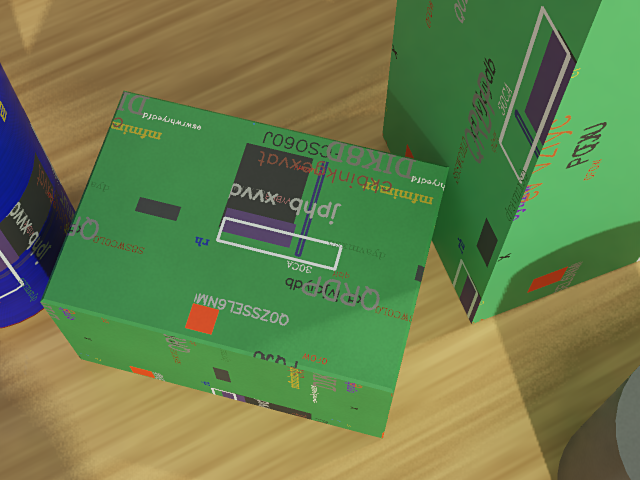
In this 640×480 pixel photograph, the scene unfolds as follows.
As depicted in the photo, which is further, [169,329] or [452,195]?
[452,195]

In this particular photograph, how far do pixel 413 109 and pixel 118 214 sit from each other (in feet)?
0.28

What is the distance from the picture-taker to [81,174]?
0.33 meters

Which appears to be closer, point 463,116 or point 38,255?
point 463,116

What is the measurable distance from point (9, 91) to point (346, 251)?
0.296ft

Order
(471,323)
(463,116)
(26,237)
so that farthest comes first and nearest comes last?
1. (471,323)
2. (26,237)
3. (463,116)

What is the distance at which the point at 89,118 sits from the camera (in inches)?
13.44

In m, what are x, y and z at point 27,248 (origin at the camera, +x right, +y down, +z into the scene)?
(-0.077, 0.002, 0.280)

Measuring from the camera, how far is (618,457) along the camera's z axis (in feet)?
0.77

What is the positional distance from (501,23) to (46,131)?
0.18 m

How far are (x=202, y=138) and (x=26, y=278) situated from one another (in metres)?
0.06

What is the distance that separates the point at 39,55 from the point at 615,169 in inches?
7.86

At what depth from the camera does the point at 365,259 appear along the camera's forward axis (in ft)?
0.88

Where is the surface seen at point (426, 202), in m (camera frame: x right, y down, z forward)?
(0.028, -0.010, 0.274)

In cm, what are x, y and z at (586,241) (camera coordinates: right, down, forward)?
(7.1, 0.0, 28.2)

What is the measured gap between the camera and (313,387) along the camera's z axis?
0.27 meters

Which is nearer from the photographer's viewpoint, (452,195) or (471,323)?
(452,195)

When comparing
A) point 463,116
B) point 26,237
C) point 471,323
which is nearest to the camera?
point 463,116

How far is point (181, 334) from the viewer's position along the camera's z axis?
10.22 inches

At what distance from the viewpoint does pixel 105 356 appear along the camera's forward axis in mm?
298

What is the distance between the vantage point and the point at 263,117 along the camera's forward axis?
34.1cm

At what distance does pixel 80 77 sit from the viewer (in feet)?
1.14

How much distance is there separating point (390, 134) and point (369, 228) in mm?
64
